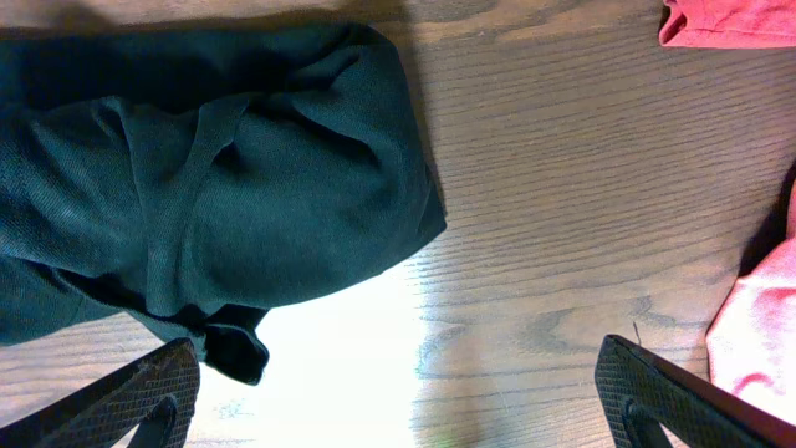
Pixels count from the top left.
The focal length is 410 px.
the black fabric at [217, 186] depth along approach from fingertips	0.080m
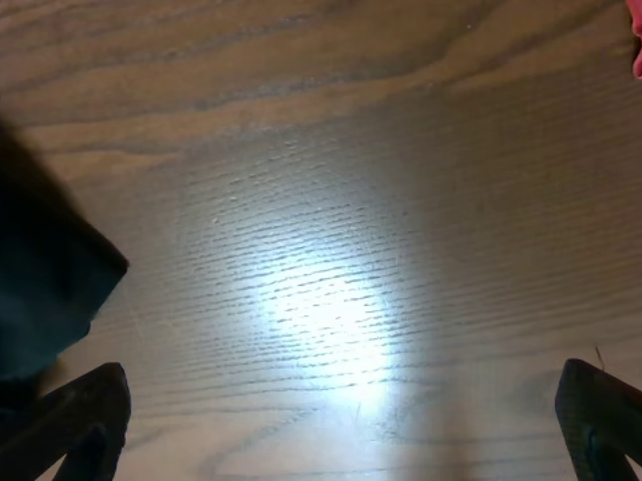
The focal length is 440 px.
the black fabric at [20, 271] depth along approach from fingertips	0.132m
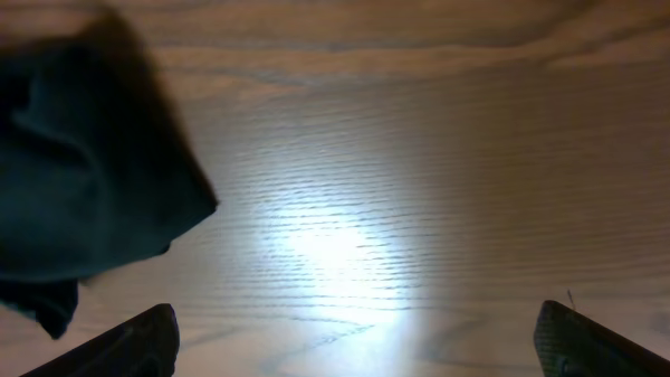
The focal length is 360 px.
the black fabric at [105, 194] depth along approach from fingertips	0.107m
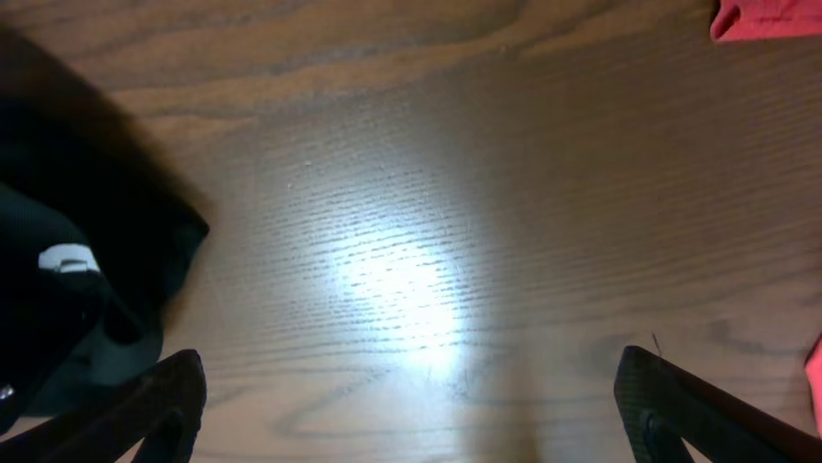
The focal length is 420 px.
the black fabric at [81, 333] depth along approach from fingertips	0.120m
